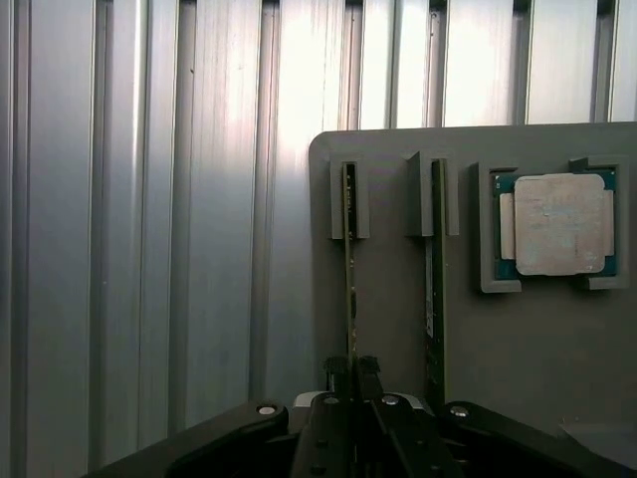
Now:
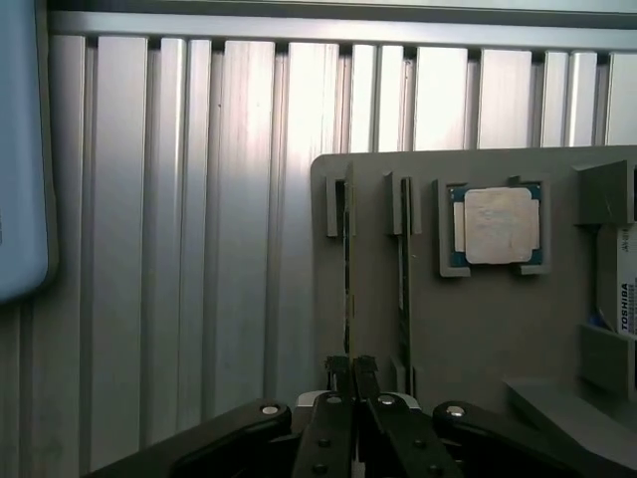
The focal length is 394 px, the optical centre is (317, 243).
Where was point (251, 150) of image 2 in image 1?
[231, 126]
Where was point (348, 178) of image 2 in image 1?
[358, 164]
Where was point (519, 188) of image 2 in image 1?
[587, 175]
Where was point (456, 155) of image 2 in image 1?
[502, 132]
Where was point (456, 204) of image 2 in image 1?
[503, 196]
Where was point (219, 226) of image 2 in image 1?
[189, 225]
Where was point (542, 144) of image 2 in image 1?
[611, 118]
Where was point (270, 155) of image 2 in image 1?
[256, 133]
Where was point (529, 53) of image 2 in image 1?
[594, 2]
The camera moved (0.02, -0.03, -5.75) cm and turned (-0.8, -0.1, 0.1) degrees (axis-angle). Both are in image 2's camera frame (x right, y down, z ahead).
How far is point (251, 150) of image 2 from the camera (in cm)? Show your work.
In image 1: (231, 126)
Lens distortion: small
With the camera's turn undone = (231, 126) rotated by (0.8, 0.1, -0.1) degrees = (231, 120)
Parallax in y = 120 - 150 = -30 px
Pixels from centre = 120 - 243 = -123 px
Depth = (focal length * move down - pixels from centre * move ahead) / parallax = (394 * (-0.03) - (-123) * (-5.75)) / (-30) = (-11.82 - 707.25) / (-30) = -719.07 / (-30) = 24.0 cm
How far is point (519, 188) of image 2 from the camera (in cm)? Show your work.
In image 1: (587, 175)
Lens distortion: small
With the camera's turn undone = (587, 175) rotated by (0.8, 0.1, -0.1) degrees = (589, 169)
Parallax in x = 589 - 519 = 70 px
Pixels from centre = 589 - 317 = 272 px
Depth = (focal length * move right - pixels from centre * move ahead) / parallax = (394 * 0.02 - 272 * (-5.75)) / 70 = (7.88 - (-1564)) / 70 = 1571.88 / 70 = 22.5 cm
